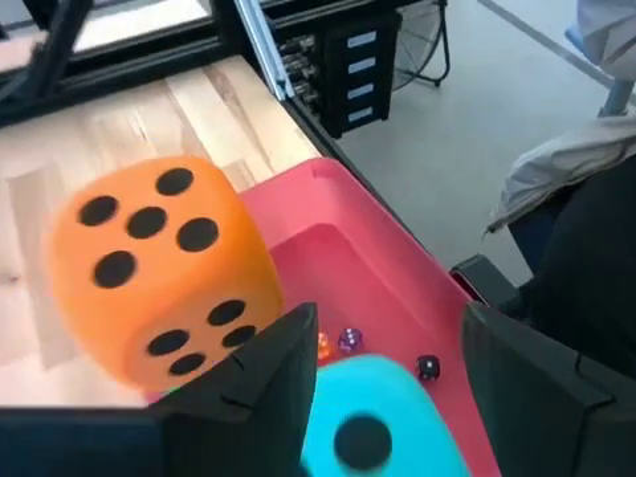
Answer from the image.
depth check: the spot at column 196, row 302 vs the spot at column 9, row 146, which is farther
spot at column 9, row 146

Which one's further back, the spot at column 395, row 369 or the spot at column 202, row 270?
spot at column 202, row 270

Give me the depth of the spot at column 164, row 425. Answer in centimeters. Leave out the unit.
3.6

